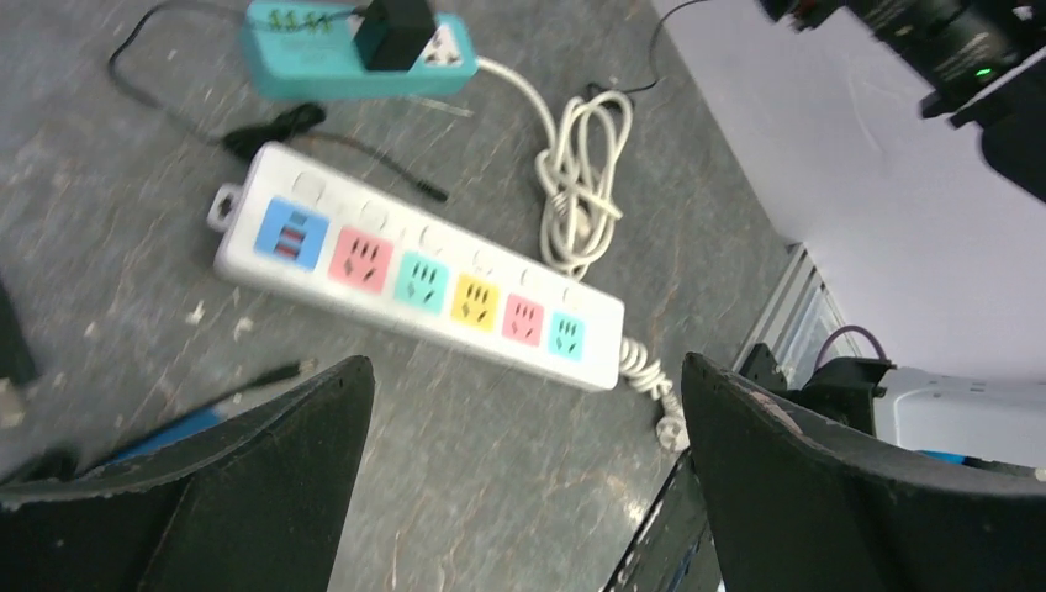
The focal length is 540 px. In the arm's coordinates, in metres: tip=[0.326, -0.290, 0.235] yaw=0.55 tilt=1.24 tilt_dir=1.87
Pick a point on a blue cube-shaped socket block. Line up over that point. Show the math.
Blue cube-shaped socket block: at (292, 233)
Where the gripper would land: (316, 410)
Error right in the image ≈ -0.031 m
Error up in the image ≈ 0.097 m
Image right, in the arm's axes = (cos(yaw), sin(yaw)) = (cos(0.55), sin(0.55)) = (0.853, 0.523)
Image up, in the arm's axes = (-sin(yaw), cos(yaw)) = (-0.523, 0.853)
Move = error right × image right + error up × image up = -0.031 × (0.853, 0.523) + 0.097 × (-0.523, 0.853) = (-0.077, 0.067) m
Target = tip + move = (0.326, -0.290) + (-0.077, 0.067) = (0.249, -0.223) m
Length of the move = √((-0.077)² + 0.067²) = 0.102 m
Already lined up (within 0.02 m)? 0.102 ≥ 0.02, so no
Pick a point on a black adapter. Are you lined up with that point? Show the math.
Black adapter: at (397, 30)
Where the gripper would land: (316, 410)
Error right in the image ≈ 0.003 m
Error up in the image ≈ 0.216 m
Image right, in the arm's axes = (cos(yaw), sin(yaw)) = (cos(0.55), sin(0.55)) = (0.853, 0.523)
Image up, in the arm's axes = (-sin(yaw), cos(yaw)) = (-0.523, 0.853)
Move = error right × image right + error up × image up = 0.003 × (0.853, 0.523) + 0.216 × (-0.523, 0.853) = (-0.110, 0.186) m
Target = tip + move = (0.326, -0.290) + (-0.110, 0.186) = (0.216, -0.104) m
Length of the move = √((-0.110)² + 0.186²) = 0.216 m
Lined up (within 0.02 m)? 0.216 ≥ 0.02, so no
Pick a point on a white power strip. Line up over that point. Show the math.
White power strip: at (328, 243)
Where the gripper would land: (316, 410)
Error right in the image ≈ -0.010 m (measured parallel to the ground, though from here the point appears right of the landing spot)
Error up in the image ≈ 0.094 m
Image right, in the arm's axes = (cos(yaw), sin(yaw)) = (cos(0.55), sin(0.55)) = (0.853, 0.523)
Image up, in the arm's axes = (-sin(yaw), cos(yaw)) = (-0.523, 0.853)
Move = error right × image right + error up × image up = -0.010 × (0.853, 0.523) + 0.094 × (-0.523, 0.853) = (-0.058, 0.075) m
Target = tip + move = (0.326, -0.290) + (-0.058, 0.075) = (0.268, -0.215) m
Length of the move = √((-0.058)² + 0.075²) = 0.095 m
Already lined up (within 0.02 m)? 0.095 ≥ 0.02, so no
